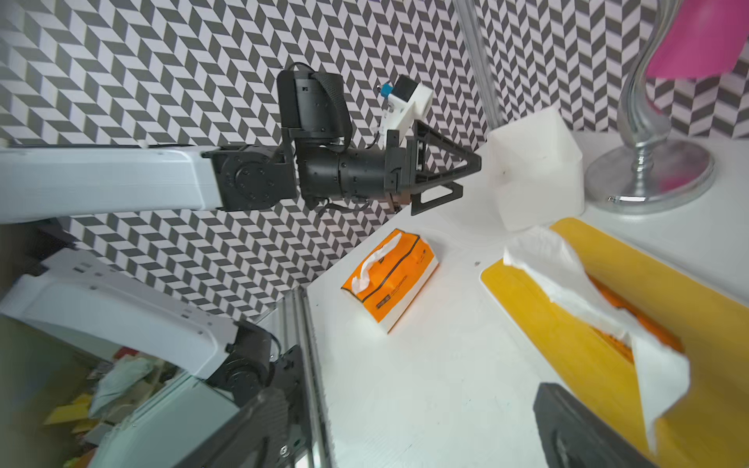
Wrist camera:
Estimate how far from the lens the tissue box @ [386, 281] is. About 43 cm.
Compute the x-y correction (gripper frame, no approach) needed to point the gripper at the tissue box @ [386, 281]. 1 cm left and 15 cm down.
